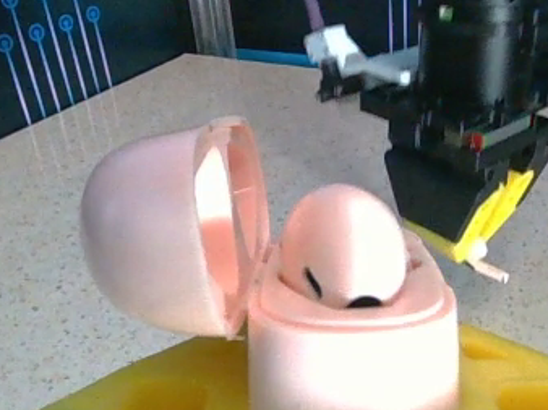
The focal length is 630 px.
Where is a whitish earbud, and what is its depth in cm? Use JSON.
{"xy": [342, 247], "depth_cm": 5.9}
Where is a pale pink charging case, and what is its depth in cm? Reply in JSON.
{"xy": [354, 397], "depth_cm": 5.1}
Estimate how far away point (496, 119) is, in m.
0.29
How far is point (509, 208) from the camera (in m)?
0.34
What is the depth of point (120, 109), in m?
0.66
